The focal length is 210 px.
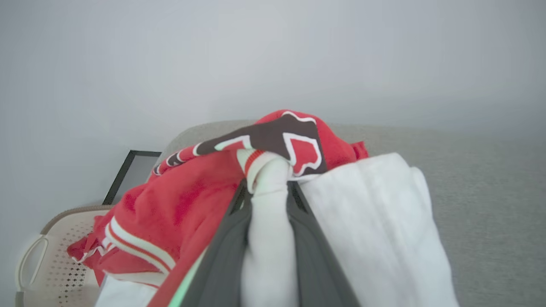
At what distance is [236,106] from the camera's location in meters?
0.438

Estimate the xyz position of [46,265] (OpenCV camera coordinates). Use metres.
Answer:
(-0.474, 0.252, 0.402)

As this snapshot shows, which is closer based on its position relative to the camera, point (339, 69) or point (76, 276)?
point (339, 69)

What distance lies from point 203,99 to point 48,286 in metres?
0.517

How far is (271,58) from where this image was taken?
34.4cm

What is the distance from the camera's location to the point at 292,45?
0.321m

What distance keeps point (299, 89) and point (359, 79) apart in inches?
4.04

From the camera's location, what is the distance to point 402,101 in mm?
367

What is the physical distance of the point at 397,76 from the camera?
334 millimetres

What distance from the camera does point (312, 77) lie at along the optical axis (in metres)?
0.361

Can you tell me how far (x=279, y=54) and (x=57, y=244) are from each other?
61.3 cm

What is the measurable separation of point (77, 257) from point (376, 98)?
2.287 feet

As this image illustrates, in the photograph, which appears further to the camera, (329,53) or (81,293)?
(81,293)

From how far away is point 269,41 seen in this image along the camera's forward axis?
322 mm

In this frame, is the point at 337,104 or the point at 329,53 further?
the point at 337,104

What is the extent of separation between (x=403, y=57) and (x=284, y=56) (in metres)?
0.182

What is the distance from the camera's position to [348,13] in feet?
0.906

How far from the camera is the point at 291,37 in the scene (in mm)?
313

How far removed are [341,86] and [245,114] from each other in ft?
0.677

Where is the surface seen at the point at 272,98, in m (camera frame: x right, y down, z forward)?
(0.002, -0.095, 0.408)

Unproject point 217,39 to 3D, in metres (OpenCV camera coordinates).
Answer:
(-0.087, -0.172, 0.330)
